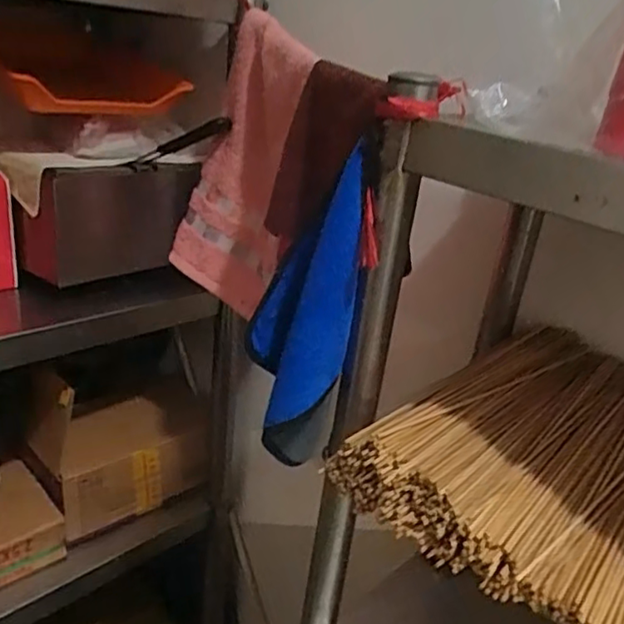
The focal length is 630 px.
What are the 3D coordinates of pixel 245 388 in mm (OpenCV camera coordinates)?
(-107, 123, 1002)

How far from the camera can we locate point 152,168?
28.56 inches

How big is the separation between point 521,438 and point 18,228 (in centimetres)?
57.6

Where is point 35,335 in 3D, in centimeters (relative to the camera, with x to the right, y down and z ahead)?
(-31.2, 2.7, 70.8)

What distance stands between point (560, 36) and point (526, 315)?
0.992 feet

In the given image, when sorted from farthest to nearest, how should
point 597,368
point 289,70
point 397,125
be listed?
point 597,368 > point 289,70 > point 397,125

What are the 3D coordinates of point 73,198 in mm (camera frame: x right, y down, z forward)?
(-269, -128, 707)

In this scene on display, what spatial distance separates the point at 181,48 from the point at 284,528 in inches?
31.20

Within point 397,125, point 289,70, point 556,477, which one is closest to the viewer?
point 397,125

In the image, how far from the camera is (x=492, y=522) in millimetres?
432

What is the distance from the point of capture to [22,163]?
64.9 centimetres

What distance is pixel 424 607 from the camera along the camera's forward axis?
0.715m

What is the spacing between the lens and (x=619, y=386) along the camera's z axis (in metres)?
0.588

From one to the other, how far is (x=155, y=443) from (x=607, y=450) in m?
0.676

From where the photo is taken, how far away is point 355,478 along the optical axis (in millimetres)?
486

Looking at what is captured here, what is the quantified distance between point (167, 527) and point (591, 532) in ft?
2.467

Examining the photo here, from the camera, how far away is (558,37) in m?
0.430

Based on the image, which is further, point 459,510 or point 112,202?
point 112,202

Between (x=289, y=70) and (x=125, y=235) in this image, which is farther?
(x=125, y=235)

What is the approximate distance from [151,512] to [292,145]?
70.0 centimetres

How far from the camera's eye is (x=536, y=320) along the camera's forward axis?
25.78 inches

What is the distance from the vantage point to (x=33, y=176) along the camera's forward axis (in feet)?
2.182

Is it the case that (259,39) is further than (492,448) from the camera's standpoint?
Yes
